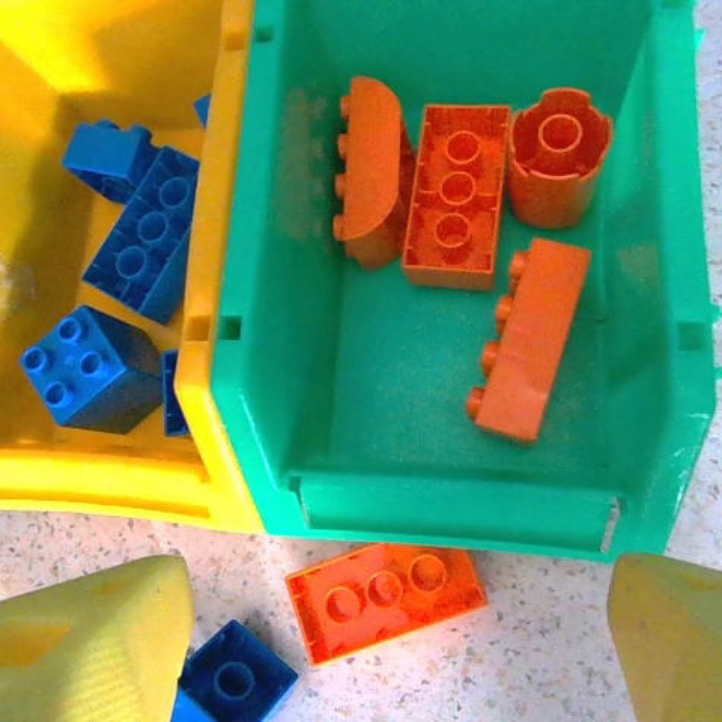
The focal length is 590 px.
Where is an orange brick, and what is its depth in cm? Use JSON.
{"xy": [385, 600], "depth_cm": 20.4}
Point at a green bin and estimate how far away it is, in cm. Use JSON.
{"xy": [667, 300], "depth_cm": 13.6}
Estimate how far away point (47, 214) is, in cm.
23.8
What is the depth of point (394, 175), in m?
0.202
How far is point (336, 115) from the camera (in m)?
0.214
